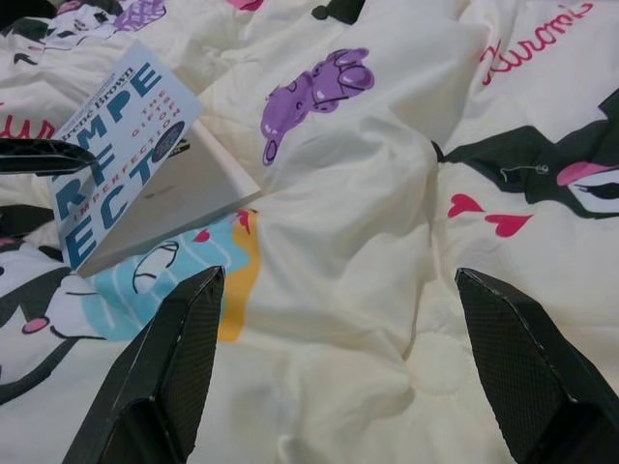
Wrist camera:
Would point (190,261) be more than 9cm from the camera in this shot?
A: No
B: Yes
B
Would point (541,43) be more than 50cm from the camera in this shot?
A: Yes
B: No
B
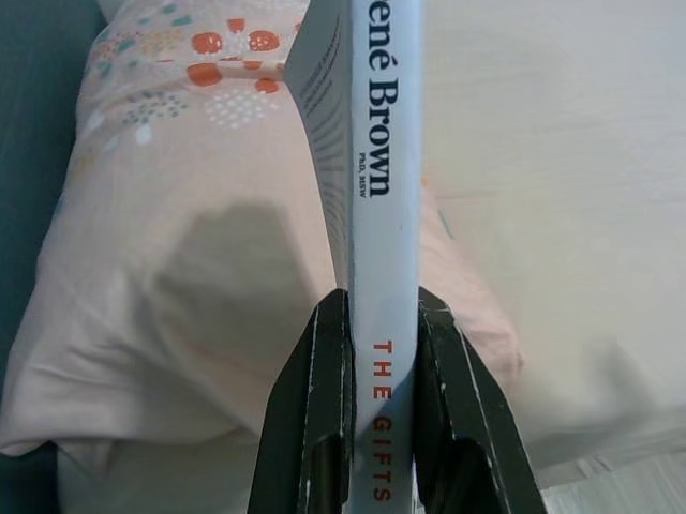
Would point (511,192) be more than 60cm from the camera in this shot?
A: Yes
B: No
B
Would point (407,305) be more than 5cm from the camera in this shot?
A: No
B: Yes
B
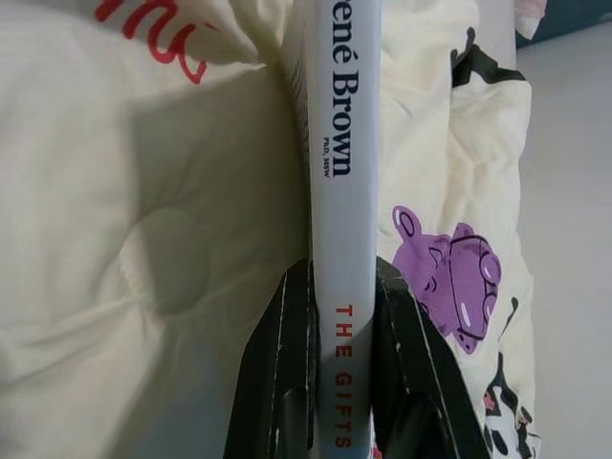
Would point (467,426) be more than 4cm from the camera in this shot?
A: Yes
B: No
A
Would point (362,270) be more than 10cm from the camera in this shot?
A: No
B: Yes
A
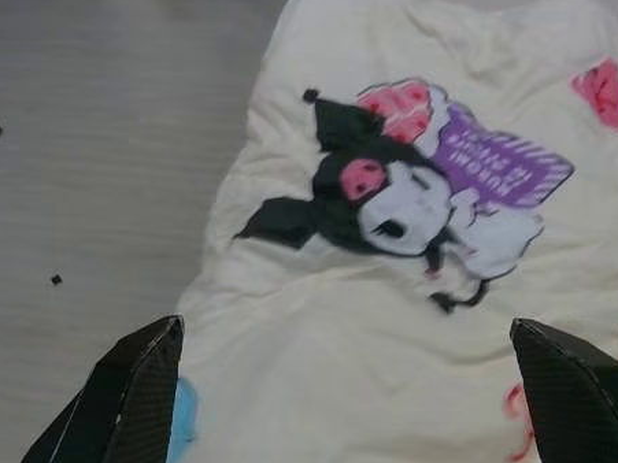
Would point (319,139) be more than 30cm from the camera in this shot?
A: No
B: Yes
B
Would point (421,444) be more than 52cm from the camera in this shot?
A: No
B: Yes
A
